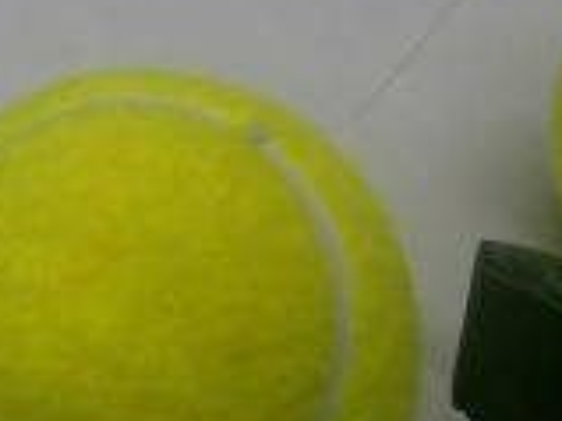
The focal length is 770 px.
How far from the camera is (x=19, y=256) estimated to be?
0.07m

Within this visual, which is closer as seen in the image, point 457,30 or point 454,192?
point 454,192

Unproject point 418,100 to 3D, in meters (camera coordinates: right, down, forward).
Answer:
(0.028, -0.023, 0.176)

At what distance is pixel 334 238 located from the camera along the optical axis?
7.7 cm

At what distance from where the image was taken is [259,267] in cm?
7.1

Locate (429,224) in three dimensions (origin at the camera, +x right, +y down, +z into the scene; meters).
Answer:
(0.027, 0.003, 0.156)

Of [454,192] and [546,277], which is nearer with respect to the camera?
[546,277]

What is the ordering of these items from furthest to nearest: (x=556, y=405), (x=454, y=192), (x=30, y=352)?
(x=454, y=192) → (x=556, y=405) → (x=30, y=352)

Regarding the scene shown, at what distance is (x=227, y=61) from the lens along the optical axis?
17.9 cm

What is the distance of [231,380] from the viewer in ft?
0.22

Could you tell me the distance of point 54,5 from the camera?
0.19 metres

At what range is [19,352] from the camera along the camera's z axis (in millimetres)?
64

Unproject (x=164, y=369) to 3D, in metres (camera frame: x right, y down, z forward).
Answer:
(-0.010, 0.014, 0.066)

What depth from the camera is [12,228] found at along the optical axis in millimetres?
69

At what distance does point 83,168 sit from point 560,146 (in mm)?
87

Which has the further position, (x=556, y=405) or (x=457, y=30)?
(x=457, y=30)

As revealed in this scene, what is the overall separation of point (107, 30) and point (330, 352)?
13.1cm

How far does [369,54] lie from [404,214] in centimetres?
4.5

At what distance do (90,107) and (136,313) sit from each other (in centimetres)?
2.4

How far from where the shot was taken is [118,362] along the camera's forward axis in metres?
0.07

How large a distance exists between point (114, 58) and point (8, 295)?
119 millimetres

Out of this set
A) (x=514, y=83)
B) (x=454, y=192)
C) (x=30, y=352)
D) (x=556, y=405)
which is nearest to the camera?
(x=30, y=352)

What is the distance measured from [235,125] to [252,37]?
0.361 ft
